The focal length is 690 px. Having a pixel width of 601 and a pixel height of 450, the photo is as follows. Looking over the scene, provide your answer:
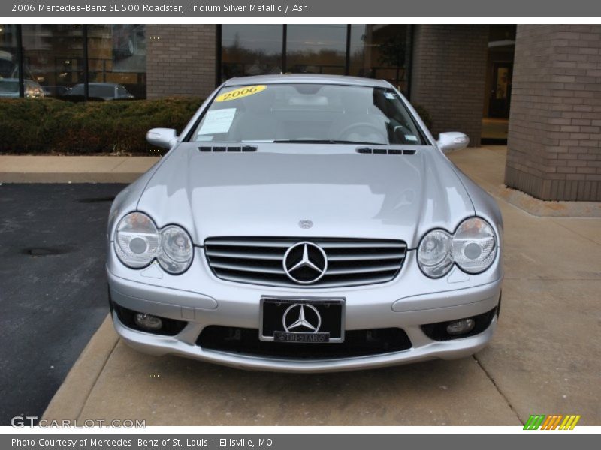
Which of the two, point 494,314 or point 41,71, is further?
point 41,71

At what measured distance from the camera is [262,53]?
14.0 m

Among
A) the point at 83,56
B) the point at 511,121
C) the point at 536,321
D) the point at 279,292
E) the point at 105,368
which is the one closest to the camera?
the point at 279,292

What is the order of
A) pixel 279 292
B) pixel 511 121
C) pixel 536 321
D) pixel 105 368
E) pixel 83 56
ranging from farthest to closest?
pixel 83 56 > pixel 511 121 > pixel 536 321 > pixel 105 368 > pixel 279 292

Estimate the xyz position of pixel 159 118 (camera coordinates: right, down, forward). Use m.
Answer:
(-2.45, -1.86, 11.90)

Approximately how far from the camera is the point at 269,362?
3.07 m

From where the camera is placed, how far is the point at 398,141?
14.7 feet

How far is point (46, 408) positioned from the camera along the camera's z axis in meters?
3.20

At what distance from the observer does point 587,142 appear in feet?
24.3

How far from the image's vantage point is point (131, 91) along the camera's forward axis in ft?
46.2

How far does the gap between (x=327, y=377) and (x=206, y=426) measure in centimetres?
73

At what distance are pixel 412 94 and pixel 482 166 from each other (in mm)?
3634

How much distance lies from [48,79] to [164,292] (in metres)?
12.5

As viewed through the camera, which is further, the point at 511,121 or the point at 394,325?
the point at 511,121

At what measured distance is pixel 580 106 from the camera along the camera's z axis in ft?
24.2

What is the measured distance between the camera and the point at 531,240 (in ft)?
20.8

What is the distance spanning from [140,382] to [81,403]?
32cm

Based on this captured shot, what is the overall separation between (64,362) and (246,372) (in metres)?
1.02

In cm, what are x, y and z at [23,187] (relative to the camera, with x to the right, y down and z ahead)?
(-373, -50, 923)

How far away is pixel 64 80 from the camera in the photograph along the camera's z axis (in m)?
14.2

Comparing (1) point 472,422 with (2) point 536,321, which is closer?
(1) point 472,422

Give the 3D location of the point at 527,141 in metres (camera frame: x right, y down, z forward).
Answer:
(2.64, -0.97, 7.97)

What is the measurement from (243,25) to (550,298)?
1055 centimetres
